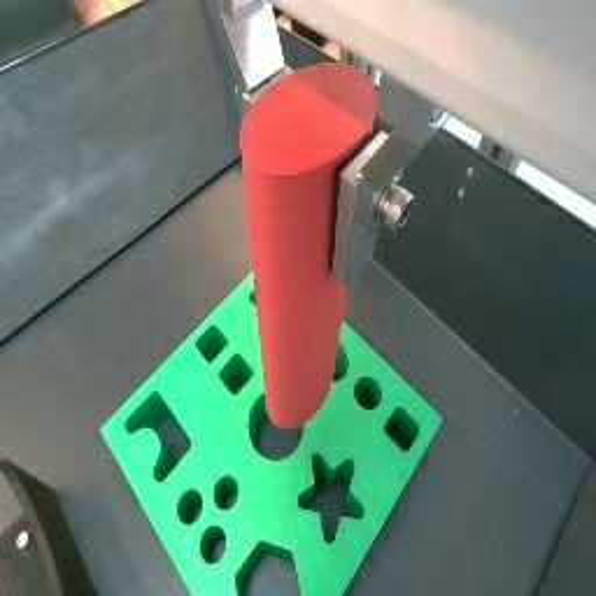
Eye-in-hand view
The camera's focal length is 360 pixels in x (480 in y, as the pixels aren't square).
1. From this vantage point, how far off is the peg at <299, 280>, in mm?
about 131 millimeters
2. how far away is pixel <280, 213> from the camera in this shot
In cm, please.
about 11.2 centimeters
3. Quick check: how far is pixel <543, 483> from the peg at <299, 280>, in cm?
about 36.4 centimeters
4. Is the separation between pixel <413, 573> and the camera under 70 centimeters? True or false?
true
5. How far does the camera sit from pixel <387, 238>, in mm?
about 461 millimeters
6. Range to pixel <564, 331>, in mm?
about 347 millimeters
